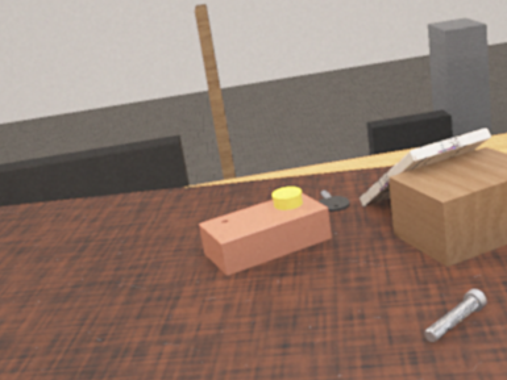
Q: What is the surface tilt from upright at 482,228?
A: 0 degrees
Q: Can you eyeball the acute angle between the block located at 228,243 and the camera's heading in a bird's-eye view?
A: 68 degrees
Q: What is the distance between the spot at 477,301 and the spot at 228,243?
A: 17.8 centimeters
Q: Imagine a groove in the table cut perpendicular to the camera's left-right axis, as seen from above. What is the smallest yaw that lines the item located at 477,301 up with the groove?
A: 52 degrees
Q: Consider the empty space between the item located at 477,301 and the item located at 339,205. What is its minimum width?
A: 17.8 centimeters
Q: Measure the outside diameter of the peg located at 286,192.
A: 2.3 centimeters
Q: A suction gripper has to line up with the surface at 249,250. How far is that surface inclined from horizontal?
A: 90 degrees
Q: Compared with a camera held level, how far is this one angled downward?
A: 21 degrees
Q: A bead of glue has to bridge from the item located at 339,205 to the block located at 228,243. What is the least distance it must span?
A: 2.1 centimeters
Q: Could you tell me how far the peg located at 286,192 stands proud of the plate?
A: 1.0 centimeters
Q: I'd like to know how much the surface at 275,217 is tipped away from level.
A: 1 degree
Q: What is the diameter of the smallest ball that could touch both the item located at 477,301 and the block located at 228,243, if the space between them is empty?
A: 13.8 centimeters
